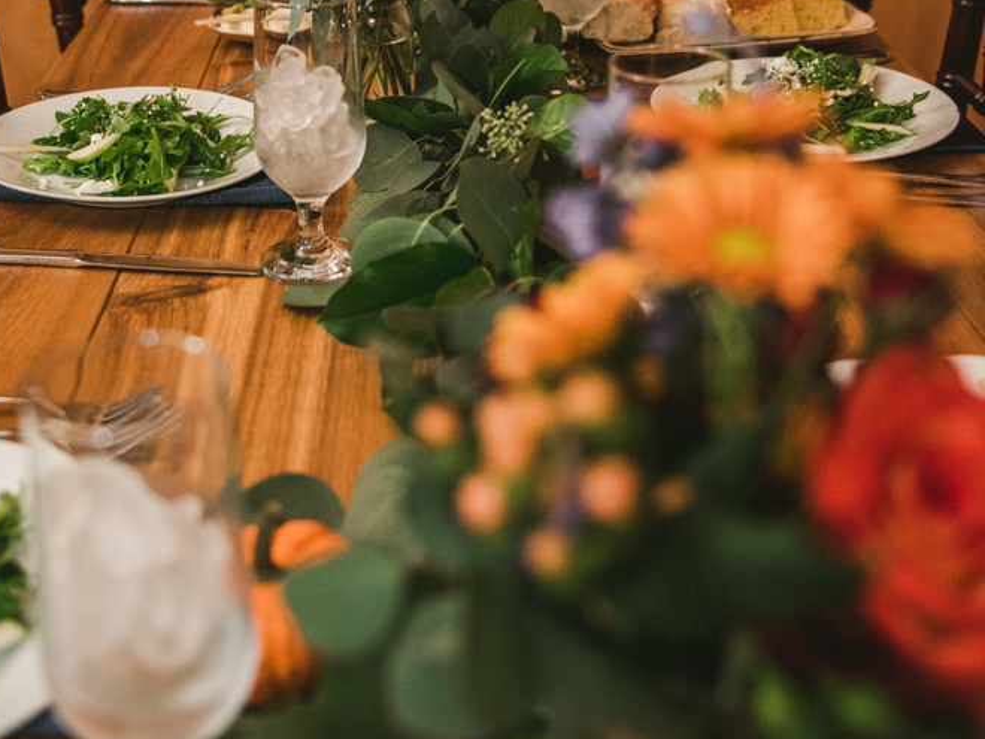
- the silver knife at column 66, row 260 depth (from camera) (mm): 1350
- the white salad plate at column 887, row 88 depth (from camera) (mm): 1572
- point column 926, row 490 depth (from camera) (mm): 810
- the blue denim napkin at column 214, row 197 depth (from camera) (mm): 1447
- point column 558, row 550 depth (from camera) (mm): 778
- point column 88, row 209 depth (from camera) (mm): 1444
